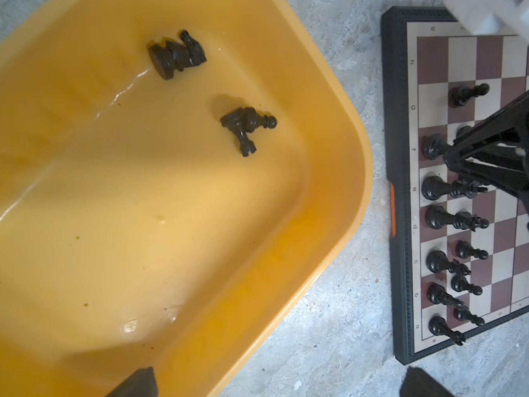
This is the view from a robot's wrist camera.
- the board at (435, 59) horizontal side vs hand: right
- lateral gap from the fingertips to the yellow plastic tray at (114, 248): 10.8 centimetres to the left
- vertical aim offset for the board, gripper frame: 10.8 centimetres up
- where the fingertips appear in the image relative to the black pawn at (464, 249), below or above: below
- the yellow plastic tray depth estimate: 17.7 centimetres
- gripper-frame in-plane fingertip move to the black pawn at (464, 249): 17.9 centimetres to the right, 4.0 centimetres down
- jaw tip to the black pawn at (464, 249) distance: 23.8 centimetres
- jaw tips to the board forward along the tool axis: 18.6 centimetres
